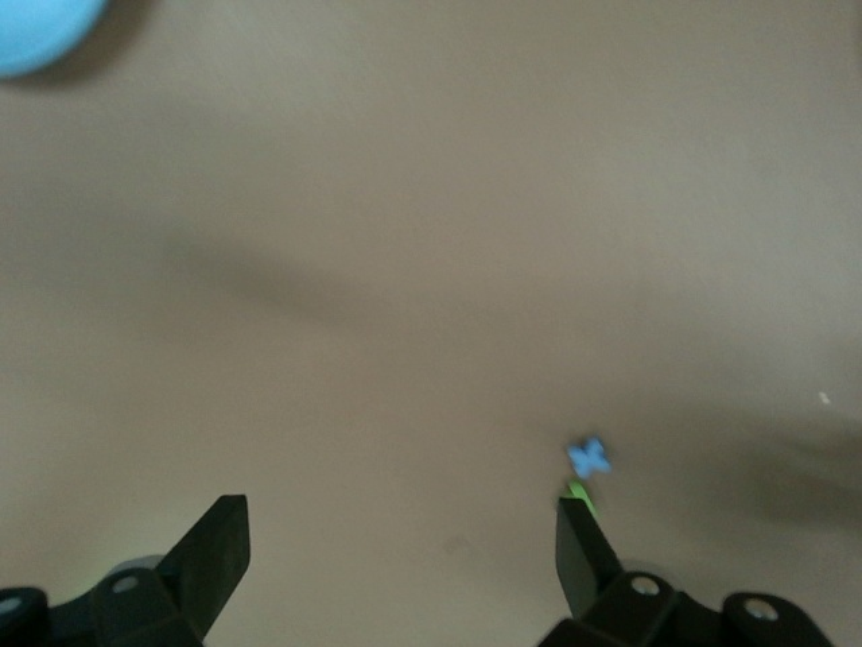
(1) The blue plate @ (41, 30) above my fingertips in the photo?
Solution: Yes.
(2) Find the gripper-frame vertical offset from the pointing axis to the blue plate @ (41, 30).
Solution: Up by 227 mm.
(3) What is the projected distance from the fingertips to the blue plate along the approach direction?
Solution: About 167 mm.
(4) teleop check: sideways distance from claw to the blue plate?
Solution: Left by 226 mm.
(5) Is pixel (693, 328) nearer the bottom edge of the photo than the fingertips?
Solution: No.
